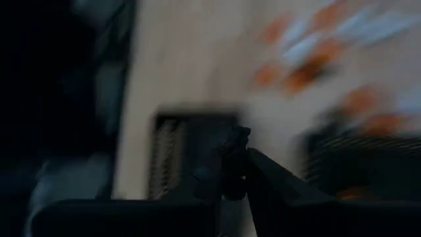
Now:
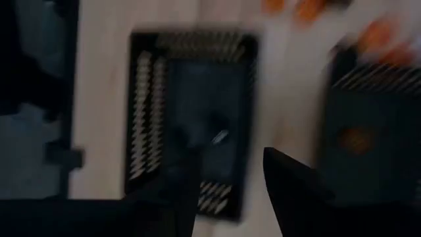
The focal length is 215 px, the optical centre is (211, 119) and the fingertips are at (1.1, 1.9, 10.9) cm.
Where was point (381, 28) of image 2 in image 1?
[361, 98]
